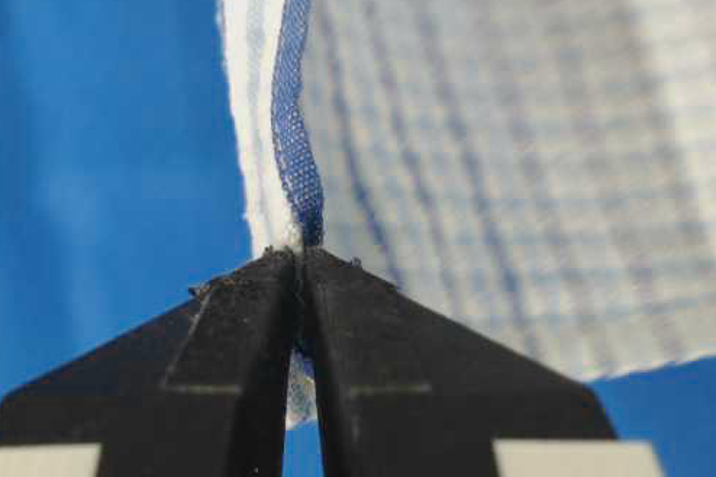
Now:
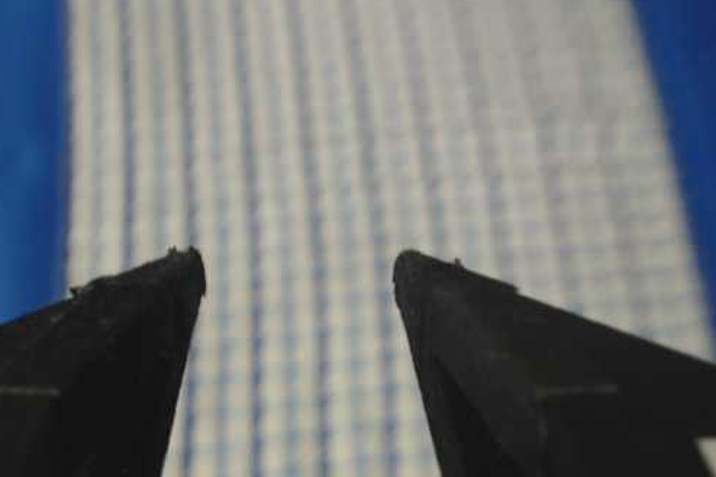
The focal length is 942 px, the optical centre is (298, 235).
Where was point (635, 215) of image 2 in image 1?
out of view
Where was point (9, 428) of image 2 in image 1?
on the gripper
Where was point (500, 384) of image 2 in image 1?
on the gripper
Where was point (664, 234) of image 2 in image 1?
out of view
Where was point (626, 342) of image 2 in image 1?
on the gripper
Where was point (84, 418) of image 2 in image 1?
on the gripper
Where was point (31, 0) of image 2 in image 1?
out of view
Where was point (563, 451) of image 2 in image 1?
on the gripper
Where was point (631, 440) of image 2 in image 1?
on the gripper
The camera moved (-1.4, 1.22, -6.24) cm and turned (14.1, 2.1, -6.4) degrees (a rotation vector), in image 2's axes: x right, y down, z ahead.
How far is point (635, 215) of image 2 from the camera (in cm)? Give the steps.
In image 1: out of view, so can't triangulate
Depth by eye ~ 41.6 cm
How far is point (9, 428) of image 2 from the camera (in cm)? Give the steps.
In image 1: it moves with the camera, so can't triangulate
Depth by eye ~ 8.0 cm
